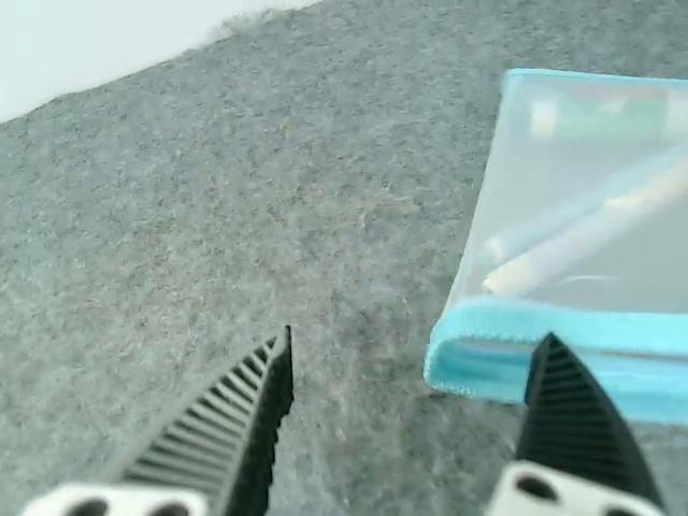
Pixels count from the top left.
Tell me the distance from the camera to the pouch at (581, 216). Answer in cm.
Measured from the camera, the pouch at (581, 216) is 19.4 centimeters away.
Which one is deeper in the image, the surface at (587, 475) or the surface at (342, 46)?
Of the surface at (342, 46) and the surface at (587, 475), the camera is farther from the surface at (342, 46).
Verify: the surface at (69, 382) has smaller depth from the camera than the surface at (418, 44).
Yes
